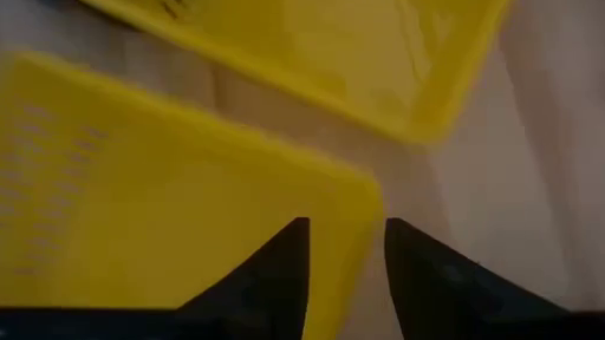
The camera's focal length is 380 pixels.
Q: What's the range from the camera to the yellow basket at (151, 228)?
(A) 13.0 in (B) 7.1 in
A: B
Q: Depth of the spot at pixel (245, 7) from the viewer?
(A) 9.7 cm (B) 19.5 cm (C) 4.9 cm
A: B
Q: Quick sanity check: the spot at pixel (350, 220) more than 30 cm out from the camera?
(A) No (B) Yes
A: A
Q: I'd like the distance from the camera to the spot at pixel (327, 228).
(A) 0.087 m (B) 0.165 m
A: B
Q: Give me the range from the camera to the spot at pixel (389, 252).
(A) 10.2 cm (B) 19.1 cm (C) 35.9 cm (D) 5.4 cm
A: A
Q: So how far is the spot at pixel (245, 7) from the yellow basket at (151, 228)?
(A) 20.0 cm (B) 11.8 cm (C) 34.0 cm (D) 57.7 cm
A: B
